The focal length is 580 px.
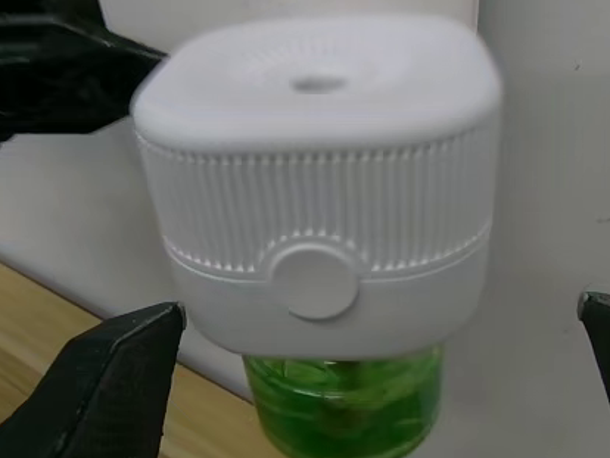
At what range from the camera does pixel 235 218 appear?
0.265 feet

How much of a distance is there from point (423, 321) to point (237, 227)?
31 mm

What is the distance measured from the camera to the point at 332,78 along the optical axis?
0.085 m

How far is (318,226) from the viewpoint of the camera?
7.8cm

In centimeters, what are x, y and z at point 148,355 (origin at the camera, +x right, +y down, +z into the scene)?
(-2.2, 1.8, 8.3)

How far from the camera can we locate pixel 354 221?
0.251ft

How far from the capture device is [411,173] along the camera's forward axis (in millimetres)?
74

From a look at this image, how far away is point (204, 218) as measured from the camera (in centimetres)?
8.3

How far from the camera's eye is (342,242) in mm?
78

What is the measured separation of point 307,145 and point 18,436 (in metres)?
0.047

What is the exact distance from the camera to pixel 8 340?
0.426 m

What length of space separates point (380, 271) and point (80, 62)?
8.9 centimetres

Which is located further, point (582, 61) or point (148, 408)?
point (582, 61)

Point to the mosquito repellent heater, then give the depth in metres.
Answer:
(320, 199), 0.076 metres

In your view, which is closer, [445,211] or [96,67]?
[445,211]

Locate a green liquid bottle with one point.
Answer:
(339, 416)

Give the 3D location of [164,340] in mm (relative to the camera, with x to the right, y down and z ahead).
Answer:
(-21, 17, 86)

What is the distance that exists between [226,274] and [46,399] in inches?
1.16
